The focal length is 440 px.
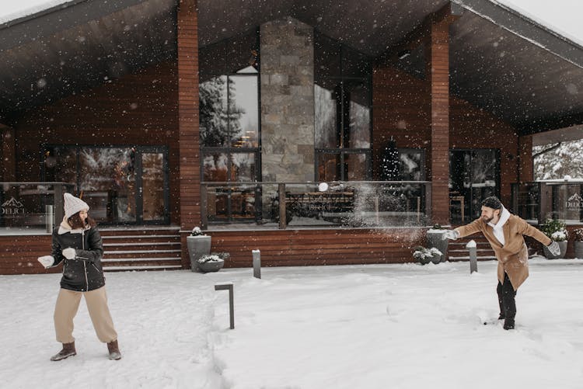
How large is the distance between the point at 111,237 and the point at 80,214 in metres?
6.46

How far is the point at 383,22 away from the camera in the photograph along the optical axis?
39.7ft

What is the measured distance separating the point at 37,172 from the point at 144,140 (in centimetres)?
318

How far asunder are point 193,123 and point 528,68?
9085 millimetres

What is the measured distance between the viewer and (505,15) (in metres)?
10.3

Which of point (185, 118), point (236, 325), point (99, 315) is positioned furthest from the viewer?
point (185, 118)

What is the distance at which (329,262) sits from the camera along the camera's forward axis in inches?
410

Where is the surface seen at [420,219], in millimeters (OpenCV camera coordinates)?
(3177, 611, 10922)

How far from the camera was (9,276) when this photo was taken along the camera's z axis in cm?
941

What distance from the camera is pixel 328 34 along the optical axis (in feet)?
46.2

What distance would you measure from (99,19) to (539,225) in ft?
39.2

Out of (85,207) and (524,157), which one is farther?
(524,157)

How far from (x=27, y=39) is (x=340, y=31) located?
8.48m

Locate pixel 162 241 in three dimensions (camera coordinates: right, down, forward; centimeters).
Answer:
(-312, 114, 1073)

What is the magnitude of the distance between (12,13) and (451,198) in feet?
43.0

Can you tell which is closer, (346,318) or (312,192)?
(346,318)

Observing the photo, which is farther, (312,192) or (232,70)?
(232,70)

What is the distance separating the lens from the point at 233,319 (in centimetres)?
539

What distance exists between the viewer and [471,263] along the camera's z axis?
877 centimetres

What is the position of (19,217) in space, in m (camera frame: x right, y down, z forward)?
(-6.35, 0.53, 10.37)

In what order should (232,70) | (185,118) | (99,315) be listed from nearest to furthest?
(99,315)
(185,118)
(232,70)

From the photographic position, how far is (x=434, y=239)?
1037cm

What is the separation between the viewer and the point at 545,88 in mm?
12758
